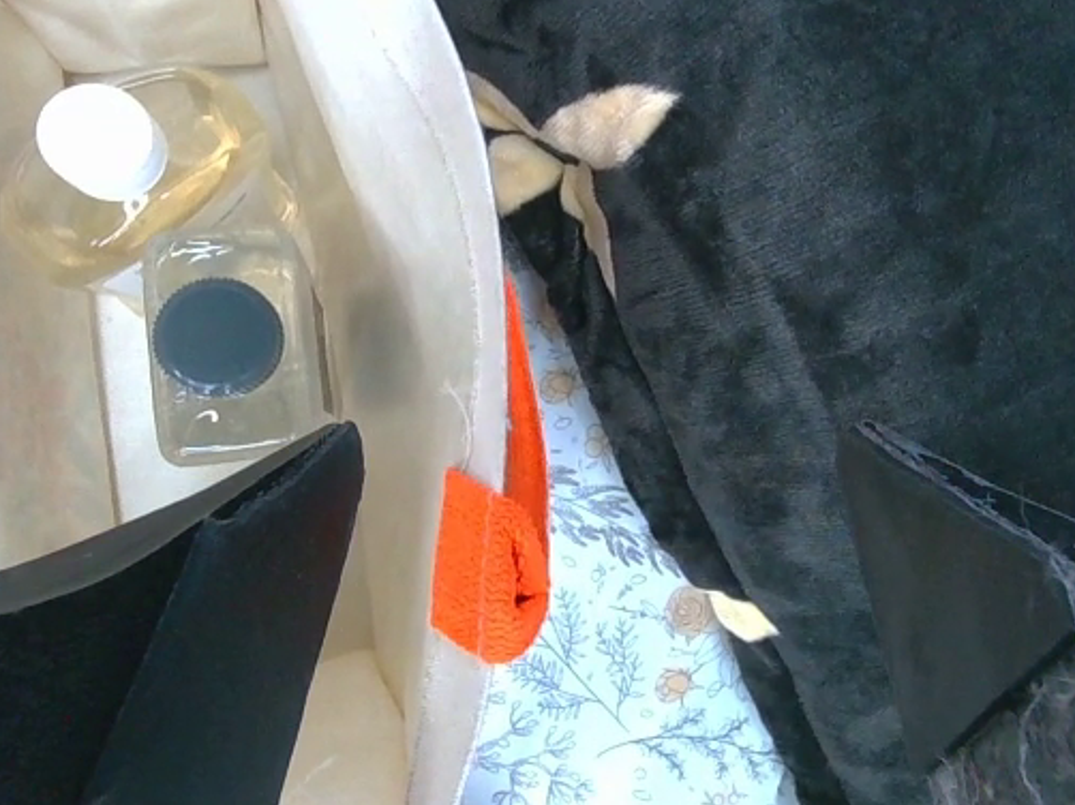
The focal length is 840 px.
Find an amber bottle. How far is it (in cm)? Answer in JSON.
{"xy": [127, 174], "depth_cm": 24.7}
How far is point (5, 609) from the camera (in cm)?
6.9
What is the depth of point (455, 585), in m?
0.200
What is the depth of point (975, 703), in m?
0.095
